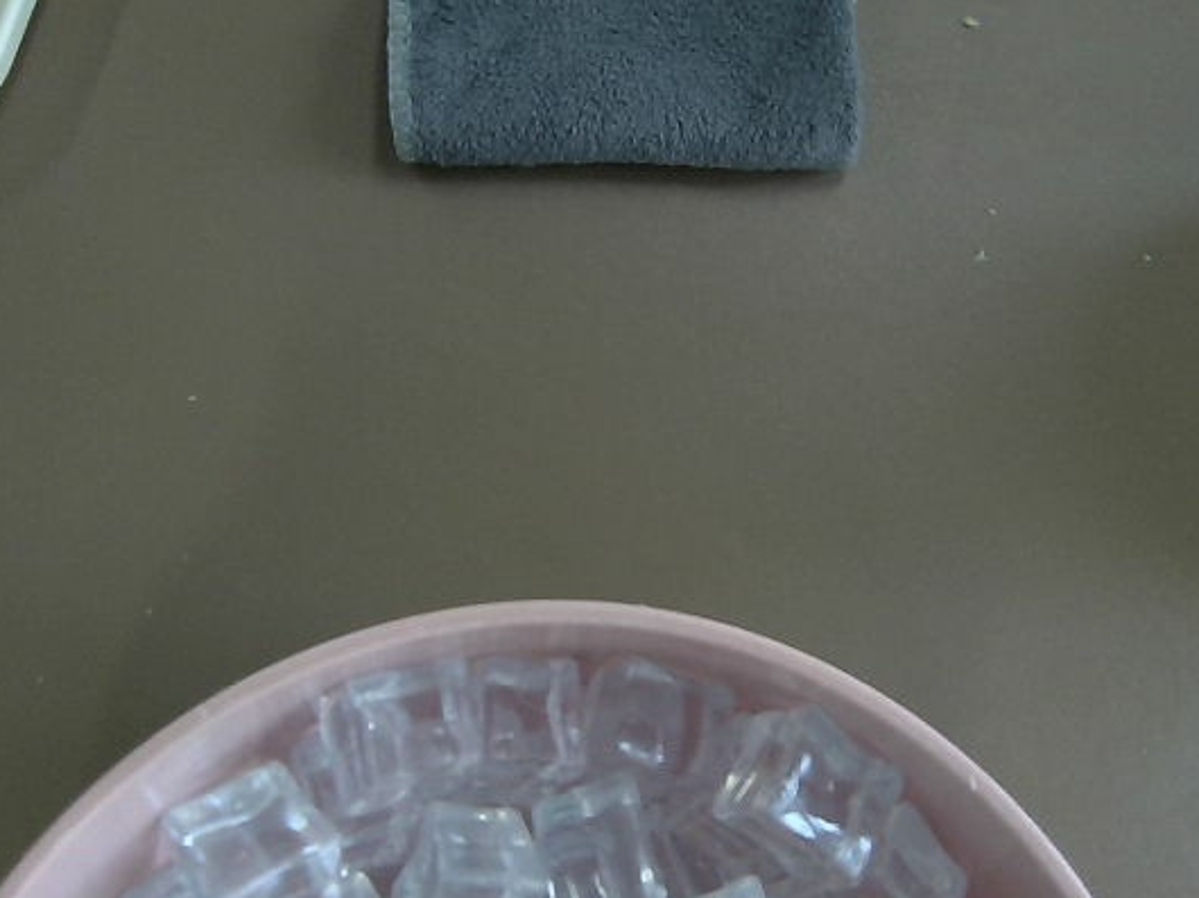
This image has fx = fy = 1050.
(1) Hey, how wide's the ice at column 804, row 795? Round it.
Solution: 3 centimeters.
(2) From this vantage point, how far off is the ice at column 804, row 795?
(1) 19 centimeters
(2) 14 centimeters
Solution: 1
